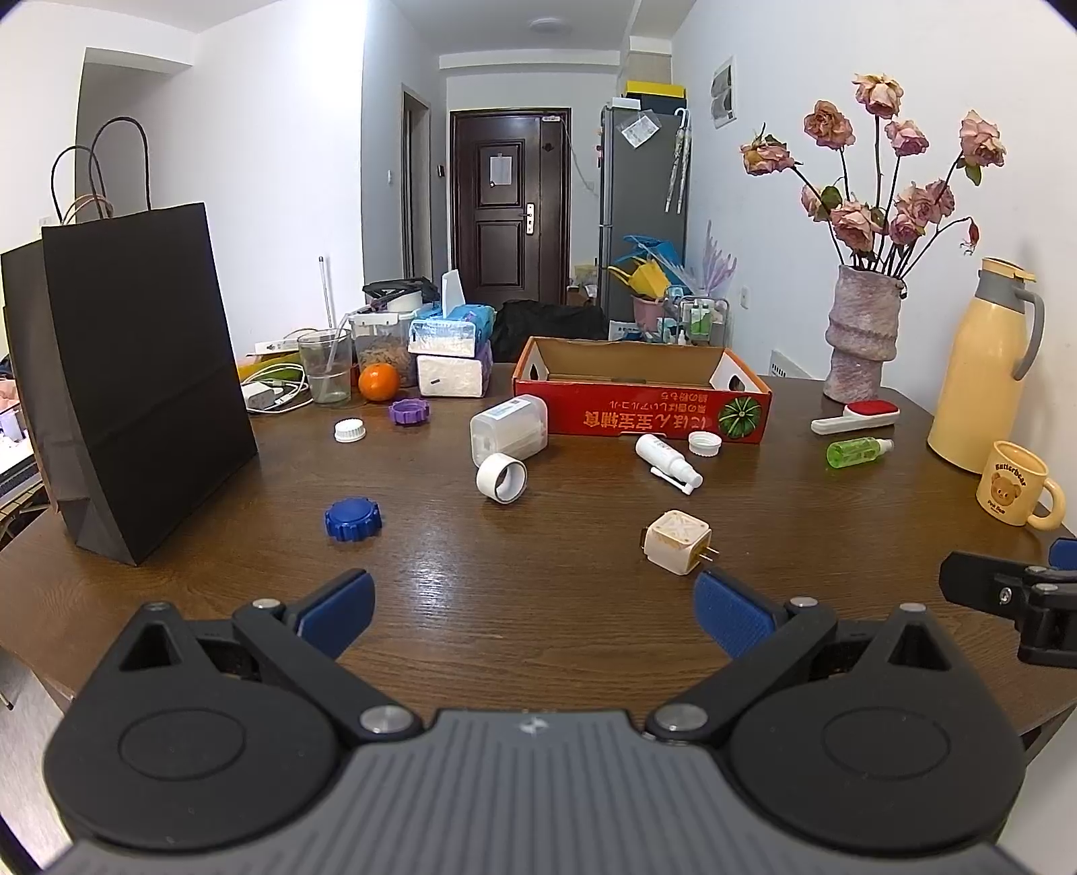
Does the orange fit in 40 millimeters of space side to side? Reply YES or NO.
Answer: NO
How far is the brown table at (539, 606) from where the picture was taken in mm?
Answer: 374 millimeters, roughly.
